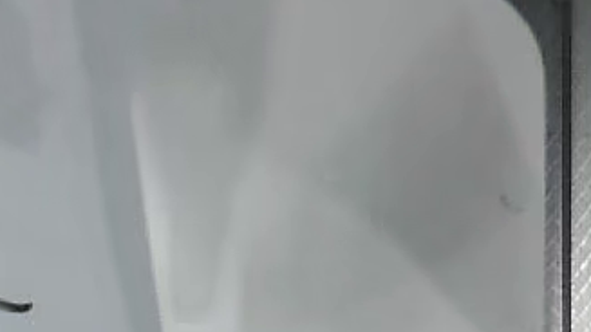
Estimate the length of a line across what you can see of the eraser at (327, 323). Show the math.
Physical span ≈ 5.9 cm
Opposite edges: (162, 326), (543, 321)
Apparent span = sqrt((543 - 162)^2 + (326 - 321)^2) = 381 px
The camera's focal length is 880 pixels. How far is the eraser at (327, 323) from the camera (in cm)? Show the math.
Depth = focal length * physical span / apparent span = 880 * 5.9 / 381 = 13.6 cm
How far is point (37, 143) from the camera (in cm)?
16.2
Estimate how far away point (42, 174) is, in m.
0.165
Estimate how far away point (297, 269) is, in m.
0.135
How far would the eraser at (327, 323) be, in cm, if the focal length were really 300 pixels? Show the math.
Depth = focal length * physical span / apparent span = 300 * 5.9 / 381 = 4.6 cm
